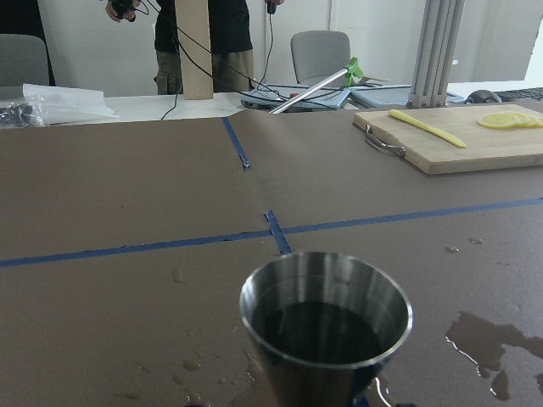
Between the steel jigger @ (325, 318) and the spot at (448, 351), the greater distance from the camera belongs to the spot at (448, 351).
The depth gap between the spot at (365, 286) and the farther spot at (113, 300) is 10.6 centimeters.
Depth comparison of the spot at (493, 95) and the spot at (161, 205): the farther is the spot at (493, 95).
